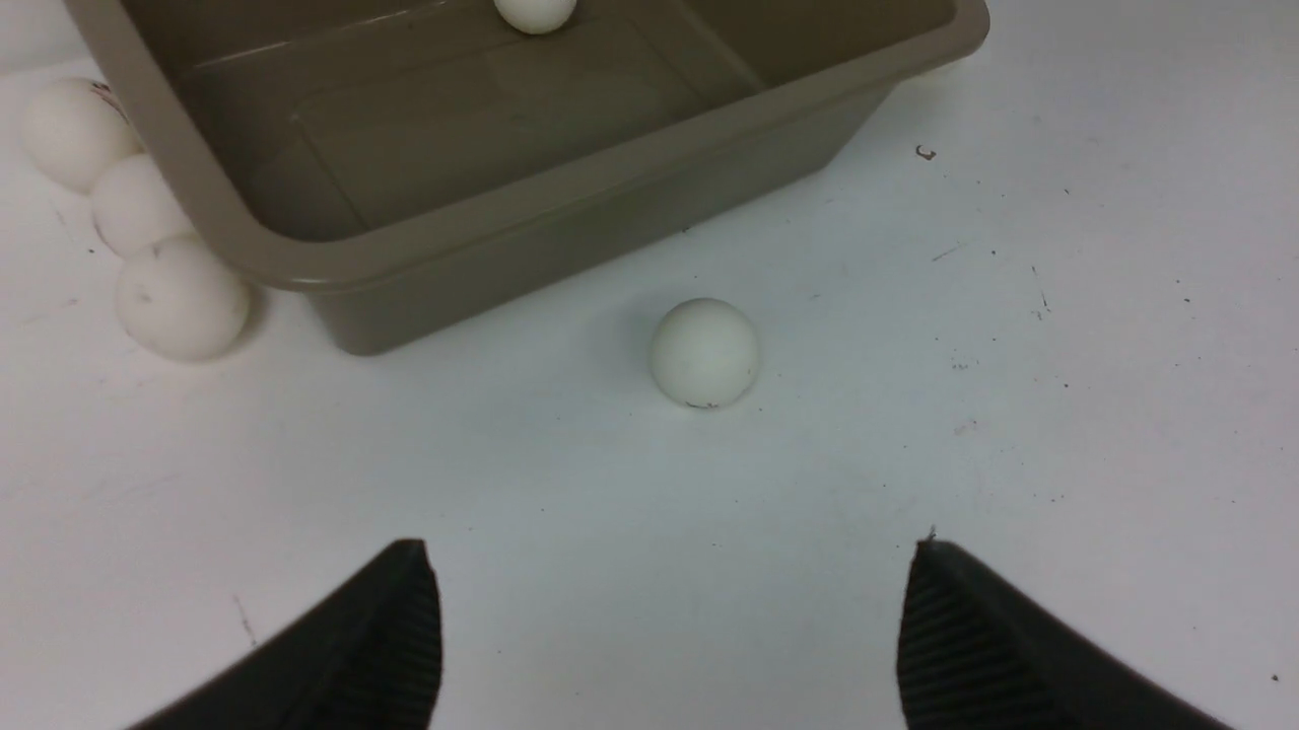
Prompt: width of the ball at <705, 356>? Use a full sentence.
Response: The ball at <705, 356> measures 3.9 centimeters across.

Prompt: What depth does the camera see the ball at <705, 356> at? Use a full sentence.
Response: The ball at <705, 356> appears at a camera distance of 31.4 centimeters.

